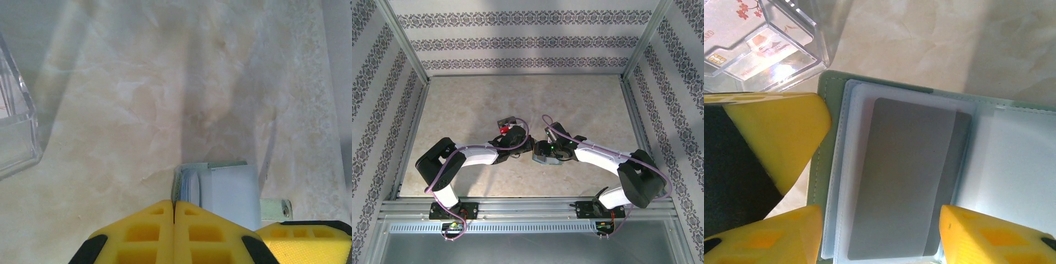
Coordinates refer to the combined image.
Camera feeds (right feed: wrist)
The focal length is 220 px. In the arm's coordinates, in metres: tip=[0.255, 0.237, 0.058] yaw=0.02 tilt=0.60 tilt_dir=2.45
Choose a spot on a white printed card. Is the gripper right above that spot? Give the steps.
White printed card: at (737, 46)
Going straight down, the gripper lands at: (895, 204)
Offset right in the image ~ -0.124 m
Offset up in the image ~ 0.095 m
Image right, in the arm's axes = (cos(yaw), sin(yaw)) = (cos(0.02), sin(0.02)) = (1.000, 0.020)
Image up, in the arm's axes = (-sin(yaw), cos(yaw)) = (-0.020, 1.000)
Move = offset right * image right + offset up * image up = -0.124 * (1.000, 0.020) + 0.095 * (-0.020, 1.000) = (-0.126, 0.093) m
Goal = tip + move = (0.255, 0.237) + (-0.126, 0.093) = (0.129, 0.330) m
Distance to move = sqrt((-0.126)**2 + 0.093**2) = 0.157 m
Lined up (within 0.02 m)? 0.157 >= 0.02, so no
